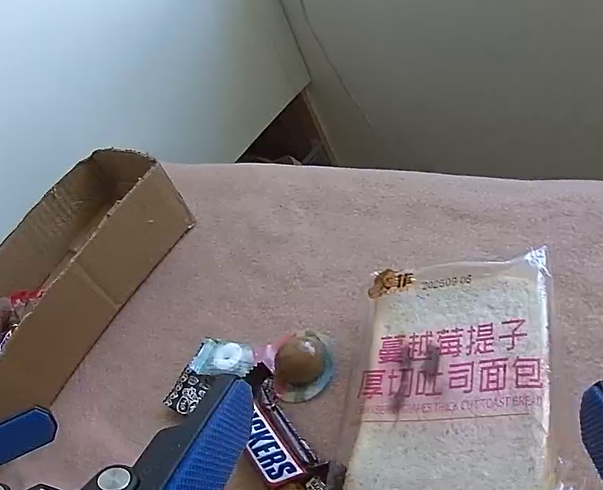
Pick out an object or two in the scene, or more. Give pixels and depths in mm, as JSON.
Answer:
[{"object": "bread", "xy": [457, 394], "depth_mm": 163}, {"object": "Snickers", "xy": [283, 456], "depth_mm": 198}]

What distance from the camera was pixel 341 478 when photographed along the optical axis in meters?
0.188

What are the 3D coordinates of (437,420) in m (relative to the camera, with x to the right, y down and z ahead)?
(0.048, 0.066, 0.162)

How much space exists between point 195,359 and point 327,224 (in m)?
0.125

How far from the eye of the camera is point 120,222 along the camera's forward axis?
0.339m

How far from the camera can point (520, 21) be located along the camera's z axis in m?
0.534

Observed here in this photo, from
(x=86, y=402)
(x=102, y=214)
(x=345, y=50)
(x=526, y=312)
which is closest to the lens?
(x=526, y=312)

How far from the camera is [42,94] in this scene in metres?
0.472

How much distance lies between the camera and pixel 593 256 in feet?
0.699

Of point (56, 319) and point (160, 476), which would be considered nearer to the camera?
point (160, 476)

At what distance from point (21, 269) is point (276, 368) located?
1.115ft

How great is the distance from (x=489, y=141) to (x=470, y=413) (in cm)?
62.5

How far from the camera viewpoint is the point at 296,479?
19.0cm

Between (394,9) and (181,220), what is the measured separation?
1.515 ft

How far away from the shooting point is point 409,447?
0.537ft

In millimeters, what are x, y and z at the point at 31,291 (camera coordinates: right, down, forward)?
(-287, 45, 439)

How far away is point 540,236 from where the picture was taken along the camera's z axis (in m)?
0.239

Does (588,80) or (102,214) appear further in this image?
(588,80)
